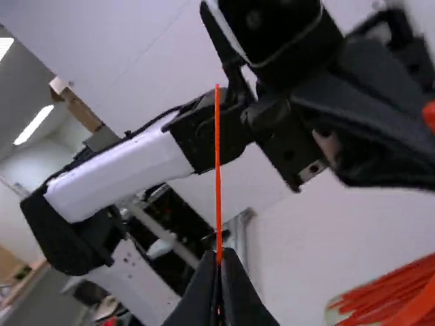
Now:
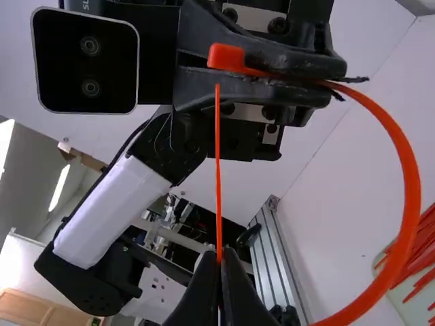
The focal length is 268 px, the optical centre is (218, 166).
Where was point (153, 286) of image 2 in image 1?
[125, 260]
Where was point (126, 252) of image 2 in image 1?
[110, 219]
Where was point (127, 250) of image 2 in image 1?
[110, 217]
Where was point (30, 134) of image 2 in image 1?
[23, 61]
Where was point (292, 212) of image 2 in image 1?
[264, 231]
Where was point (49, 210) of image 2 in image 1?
[15, 143]
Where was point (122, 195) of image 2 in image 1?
[135, 165]
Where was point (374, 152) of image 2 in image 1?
[360, 202]
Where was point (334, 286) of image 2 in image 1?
[283, 313]
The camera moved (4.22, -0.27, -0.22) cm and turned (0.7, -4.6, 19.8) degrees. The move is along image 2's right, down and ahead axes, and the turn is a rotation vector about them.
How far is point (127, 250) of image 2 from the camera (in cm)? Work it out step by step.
In image 1: (110, 217)
Lens distortion: small
With the camera's turn undone = (110, 217) rotated by (-0.7, 4.6, -19.8) degrees = (157, 248)
Disparity in x = 157 - 127 = 30 px
Pixels from centre = 157 - 218 = -61 px
Depth = (focal length * move right - pixels from centre * move ahead) / disparity = (268 * 4.22 - (-61) * (-0.22)) / 30 = (1130.96 - 13.42) / 30 = 1117.54 / 30 = 37.3 cm
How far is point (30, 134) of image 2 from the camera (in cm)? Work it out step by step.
In image 1: (23, 61)
Lens distortion: small
With the camera's turn undone = (23, 61) rotated by (-0.7, 4.6, -19.8) degrees = (33, 135)
Disparity in x = 33 - 30 = 3 px, too small to triangulate
Depth ~ 314.2 cm
